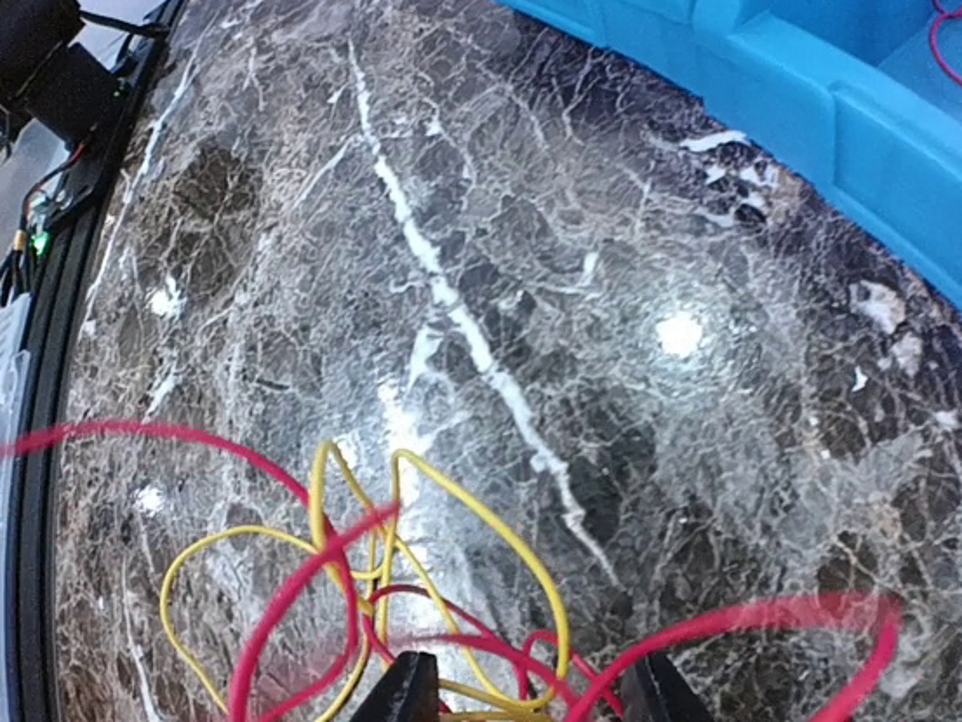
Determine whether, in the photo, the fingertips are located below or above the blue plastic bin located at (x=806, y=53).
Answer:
below
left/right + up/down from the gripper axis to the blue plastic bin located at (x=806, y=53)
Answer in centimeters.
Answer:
right by 6.0 and up by 10.4
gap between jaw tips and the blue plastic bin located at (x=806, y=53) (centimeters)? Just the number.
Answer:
13.7
